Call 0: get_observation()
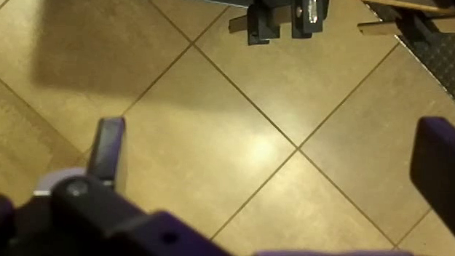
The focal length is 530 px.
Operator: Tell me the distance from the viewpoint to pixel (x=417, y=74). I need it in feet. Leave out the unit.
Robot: 4.4
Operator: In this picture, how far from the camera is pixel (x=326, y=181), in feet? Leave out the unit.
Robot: 4.4
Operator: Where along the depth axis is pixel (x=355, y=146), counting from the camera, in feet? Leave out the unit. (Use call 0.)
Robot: 4.4
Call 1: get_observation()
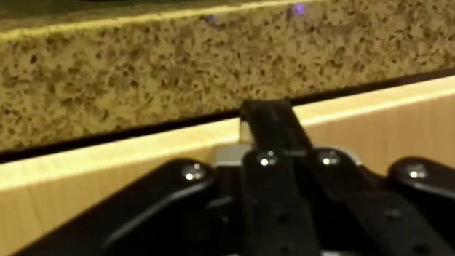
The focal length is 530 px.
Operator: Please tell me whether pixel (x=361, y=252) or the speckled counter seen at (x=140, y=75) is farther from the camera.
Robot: speckled counter seen at (x=140, y=75)
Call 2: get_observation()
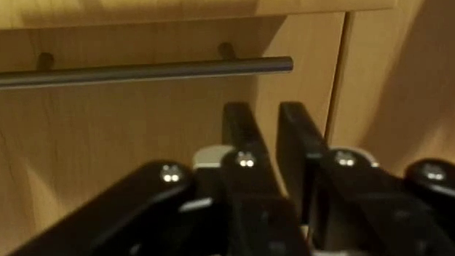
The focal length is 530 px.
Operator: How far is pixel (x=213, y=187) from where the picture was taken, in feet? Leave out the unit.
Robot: 0.4
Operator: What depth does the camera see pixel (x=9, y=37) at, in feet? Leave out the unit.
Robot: 1.1
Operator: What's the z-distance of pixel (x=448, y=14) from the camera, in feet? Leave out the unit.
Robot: 1.3
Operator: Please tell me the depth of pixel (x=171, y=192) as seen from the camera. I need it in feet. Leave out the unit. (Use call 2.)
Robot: 0.4
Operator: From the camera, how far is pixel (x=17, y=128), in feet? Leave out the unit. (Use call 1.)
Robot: 0.6
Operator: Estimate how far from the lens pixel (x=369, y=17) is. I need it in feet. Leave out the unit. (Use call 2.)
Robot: 1.3
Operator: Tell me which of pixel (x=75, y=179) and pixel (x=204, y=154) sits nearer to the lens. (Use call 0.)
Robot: pixel (x=75, y=179)
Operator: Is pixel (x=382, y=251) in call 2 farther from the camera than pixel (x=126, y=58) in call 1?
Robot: No.
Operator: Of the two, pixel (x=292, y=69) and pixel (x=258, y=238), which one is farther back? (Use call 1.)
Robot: pixel (x=292, y=69)
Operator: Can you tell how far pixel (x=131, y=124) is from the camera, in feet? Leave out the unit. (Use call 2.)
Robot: 1.3
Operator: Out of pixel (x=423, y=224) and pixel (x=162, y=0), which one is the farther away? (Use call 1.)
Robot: pixel (x=162, y=0)
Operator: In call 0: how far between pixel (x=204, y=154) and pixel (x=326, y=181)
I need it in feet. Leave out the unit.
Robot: 1.0
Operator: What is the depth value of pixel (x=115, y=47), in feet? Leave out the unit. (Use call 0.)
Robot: 3.9
